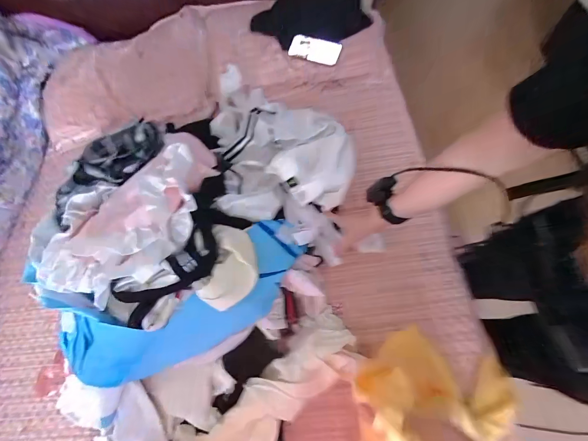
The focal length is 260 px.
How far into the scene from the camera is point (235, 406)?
504 millimetres

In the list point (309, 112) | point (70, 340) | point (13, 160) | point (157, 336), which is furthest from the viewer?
point (13, 160)

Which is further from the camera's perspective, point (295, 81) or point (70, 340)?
point (295, 81)

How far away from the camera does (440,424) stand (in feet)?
0.987

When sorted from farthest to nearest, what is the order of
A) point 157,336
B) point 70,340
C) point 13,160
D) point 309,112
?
point 13,160 > point 309,112 > point 70,340 > point 157,336

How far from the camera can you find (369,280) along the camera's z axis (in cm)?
64.5

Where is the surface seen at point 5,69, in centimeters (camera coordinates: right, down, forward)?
(-94.2, -49.4, 85.4)

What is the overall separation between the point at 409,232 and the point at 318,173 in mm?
289

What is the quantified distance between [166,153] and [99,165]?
0.121 metres

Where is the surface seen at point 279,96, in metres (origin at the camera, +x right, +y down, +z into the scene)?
(-0.048, -0.424, 0.895)

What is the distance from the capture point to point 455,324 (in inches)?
23.17

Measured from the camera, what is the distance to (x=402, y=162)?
763 mm

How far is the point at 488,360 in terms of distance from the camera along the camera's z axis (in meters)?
0.558

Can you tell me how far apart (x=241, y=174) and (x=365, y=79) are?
54.4 cm

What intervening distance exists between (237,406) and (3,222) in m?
0.902

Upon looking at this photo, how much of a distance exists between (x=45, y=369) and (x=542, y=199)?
1.216 meters

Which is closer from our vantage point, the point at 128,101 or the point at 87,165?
the point at 87,165

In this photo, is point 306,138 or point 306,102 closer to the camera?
point 306,138

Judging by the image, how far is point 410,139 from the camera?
80.0 centimetres

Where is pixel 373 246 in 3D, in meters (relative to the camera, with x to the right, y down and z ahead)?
(0.204, 0.066, 0.669)

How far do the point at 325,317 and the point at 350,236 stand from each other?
0.197 metres

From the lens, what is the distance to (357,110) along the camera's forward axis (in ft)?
2.815

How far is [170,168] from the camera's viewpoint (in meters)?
0.534
